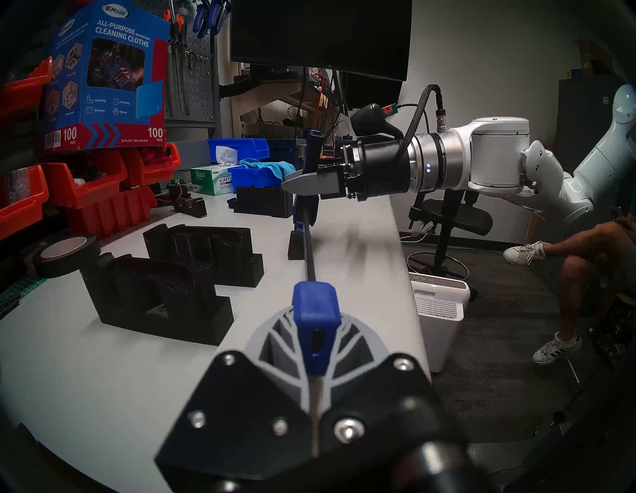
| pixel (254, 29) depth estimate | 59 cm. |
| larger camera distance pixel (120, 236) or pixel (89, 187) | Pixel (120, 236). |
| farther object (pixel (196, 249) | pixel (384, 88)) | Pixel (384, 88). |
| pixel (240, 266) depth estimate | 25 cm. |
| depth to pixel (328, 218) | 50 cm. |
